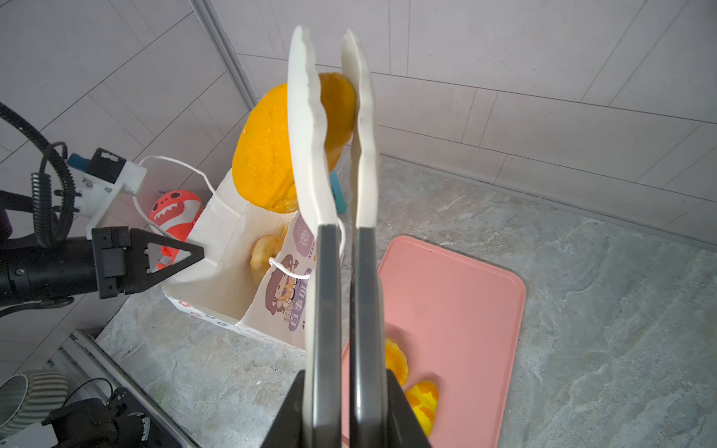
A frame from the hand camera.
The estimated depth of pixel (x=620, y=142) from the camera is 427 mm.
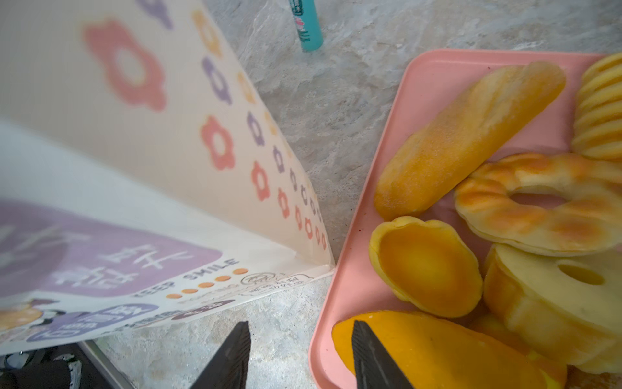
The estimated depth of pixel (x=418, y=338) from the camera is 160 mm.
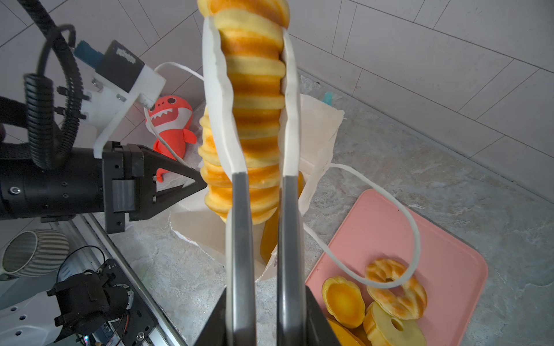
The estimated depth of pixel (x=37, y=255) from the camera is 436 mm.
